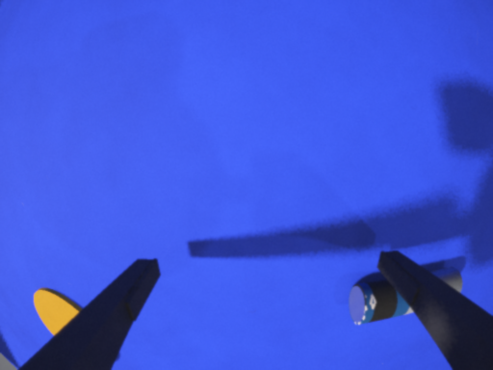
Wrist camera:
end effector tip to the battery distance (millimetres): 58
pixel 319,168 sideways correction (millimetres): right: 18
pixel 413,11 in-plane end effector correction (millimetres): right: 70; up: 119
pixel 43,103 above/below tool axis (wrist cam) (millimetres): up: 75
